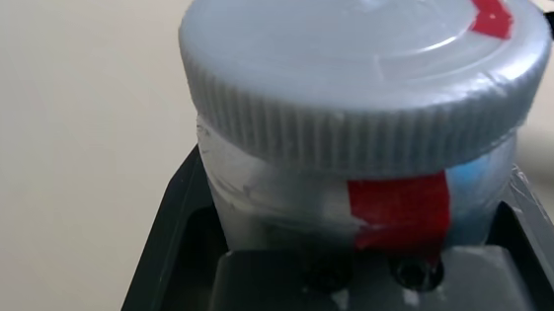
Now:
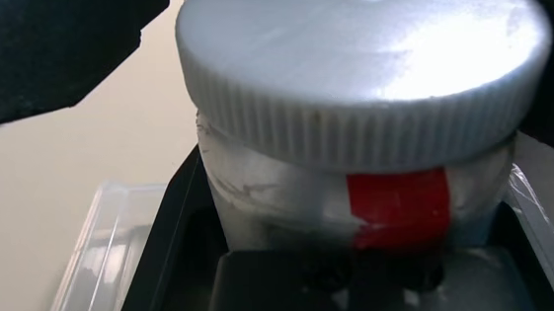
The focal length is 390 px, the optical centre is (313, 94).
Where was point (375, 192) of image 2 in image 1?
on the gripper
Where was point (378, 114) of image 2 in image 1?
moved
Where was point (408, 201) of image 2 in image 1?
on the gripper
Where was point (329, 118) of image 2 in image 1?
moved
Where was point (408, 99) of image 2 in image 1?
moved
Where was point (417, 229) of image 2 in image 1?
on the gripper
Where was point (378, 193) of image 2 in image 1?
on the gripper
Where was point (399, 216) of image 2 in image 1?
on the gripper
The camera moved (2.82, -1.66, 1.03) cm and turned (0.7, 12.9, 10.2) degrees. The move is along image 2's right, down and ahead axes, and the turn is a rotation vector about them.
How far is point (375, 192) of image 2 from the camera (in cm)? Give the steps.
Same point in image 1: it moves with the camera, so can't triangulate
Depth by eye ≈ 5.6 cm
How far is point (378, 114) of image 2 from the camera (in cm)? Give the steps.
Same point in image 1: it moved, so can't triangulate
Depth by eye ≈ 4.9 cm
